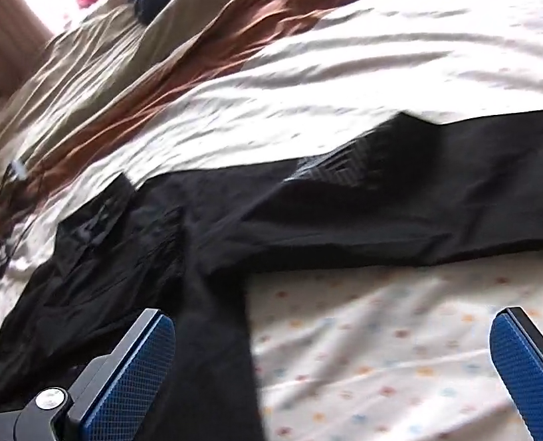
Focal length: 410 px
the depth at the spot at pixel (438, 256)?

Around 305 mm.

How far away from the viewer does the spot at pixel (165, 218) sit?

Around 518 mm.

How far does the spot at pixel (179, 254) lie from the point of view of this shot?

Around 463 mm.

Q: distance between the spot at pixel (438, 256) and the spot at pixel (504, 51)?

Around 302 mm.

